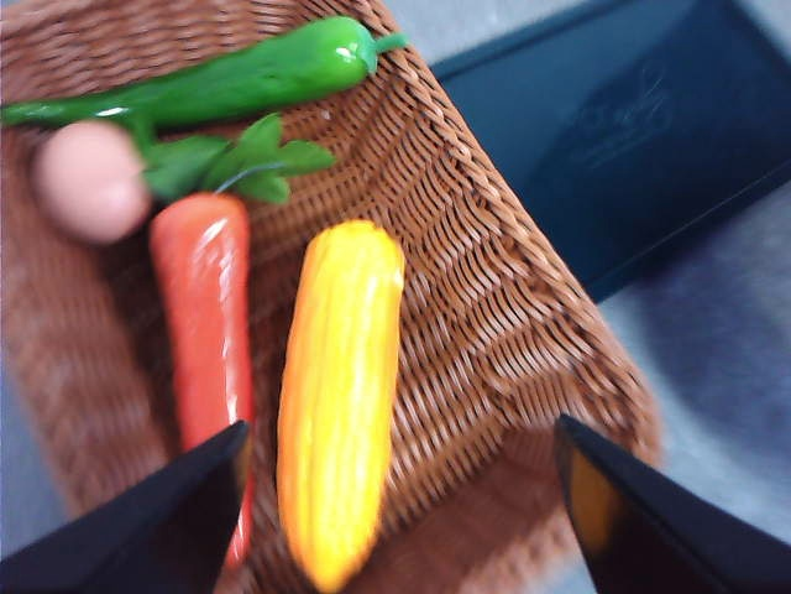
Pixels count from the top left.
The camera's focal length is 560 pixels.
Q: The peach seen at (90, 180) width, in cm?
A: 4.5 centimetres
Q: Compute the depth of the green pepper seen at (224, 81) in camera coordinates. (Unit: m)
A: 0.257 metres
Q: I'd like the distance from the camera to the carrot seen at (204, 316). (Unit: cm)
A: 22.4 centimetres
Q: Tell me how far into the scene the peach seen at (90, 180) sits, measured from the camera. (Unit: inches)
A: 9.1 inches
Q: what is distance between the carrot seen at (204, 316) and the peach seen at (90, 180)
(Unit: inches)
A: 2.9 inches
